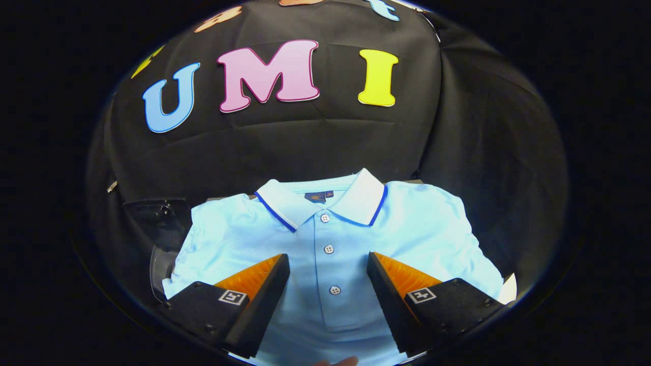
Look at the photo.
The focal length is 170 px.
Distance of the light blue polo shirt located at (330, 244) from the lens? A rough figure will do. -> Around 16 centimetres
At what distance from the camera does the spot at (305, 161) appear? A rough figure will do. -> Around 66 centimetres
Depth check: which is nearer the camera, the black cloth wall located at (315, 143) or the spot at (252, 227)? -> The spot at (252, 227)
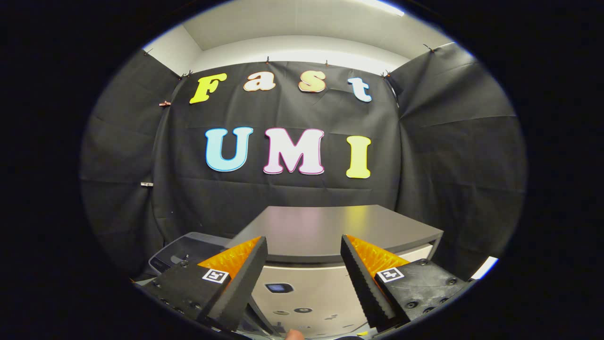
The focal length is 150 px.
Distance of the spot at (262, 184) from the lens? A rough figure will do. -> Around 75 centimetres
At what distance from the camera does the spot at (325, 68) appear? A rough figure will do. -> Around 78 centimetres
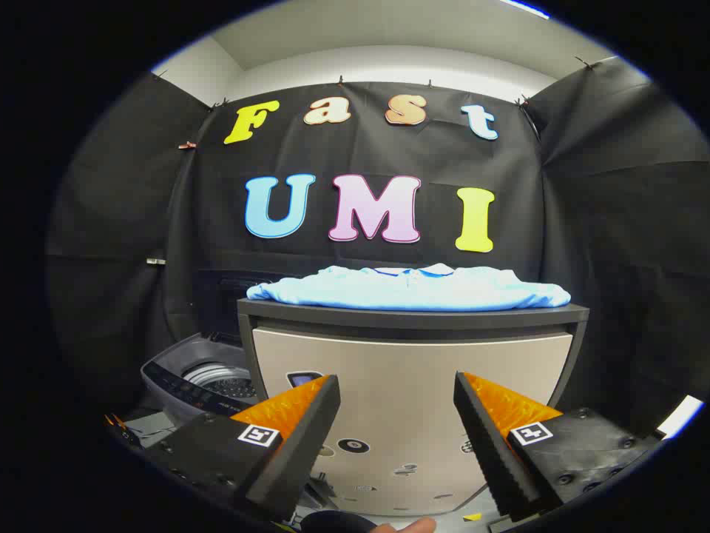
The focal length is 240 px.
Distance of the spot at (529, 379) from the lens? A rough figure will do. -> Around 18 centimetres
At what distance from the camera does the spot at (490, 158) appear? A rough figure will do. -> Around 86 centimetres
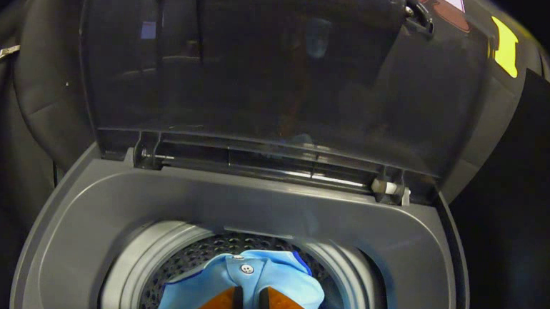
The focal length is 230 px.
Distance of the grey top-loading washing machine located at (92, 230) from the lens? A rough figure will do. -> Around 15 centimetres
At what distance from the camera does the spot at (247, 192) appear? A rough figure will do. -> Around 18 centimetres
